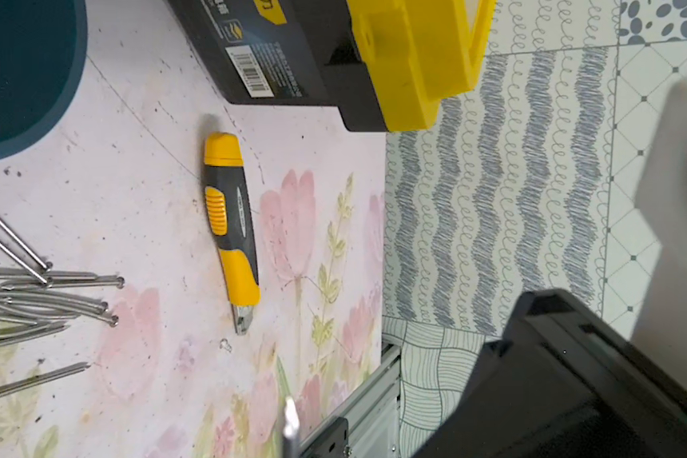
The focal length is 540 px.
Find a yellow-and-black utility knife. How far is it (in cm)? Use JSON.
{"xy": [228, 205], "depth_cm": 38.4}
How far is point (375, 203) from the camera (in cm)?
68.9
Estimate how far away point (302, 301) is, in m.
0.533
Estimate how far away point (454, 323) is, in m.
0.770
